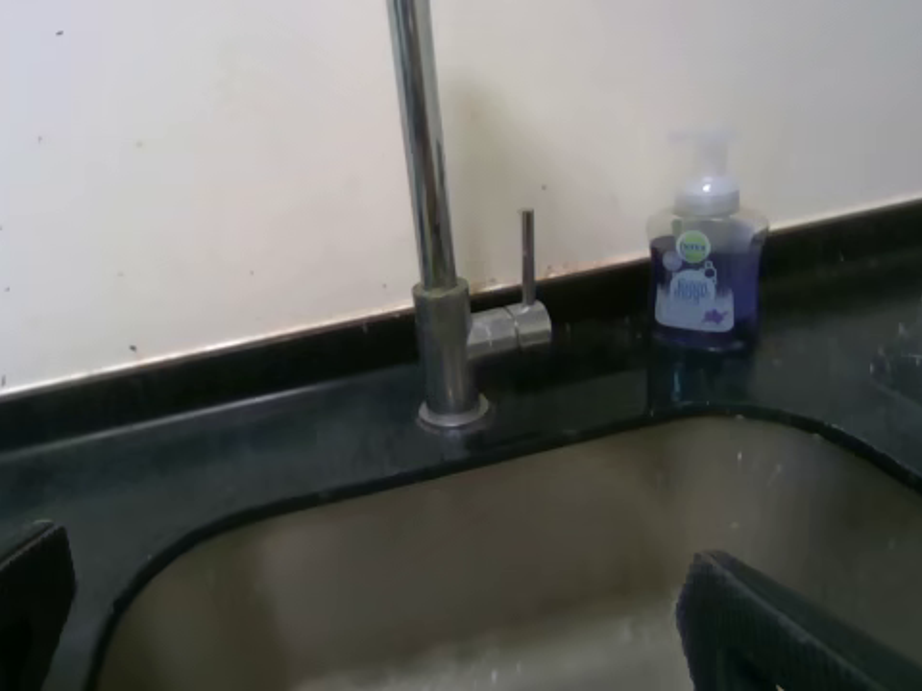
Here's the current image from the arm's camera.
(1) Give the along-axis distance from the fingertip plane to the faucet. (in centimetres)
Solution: Approx. 30.9 centimeters
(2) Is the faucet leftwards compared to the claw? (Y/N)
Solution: N
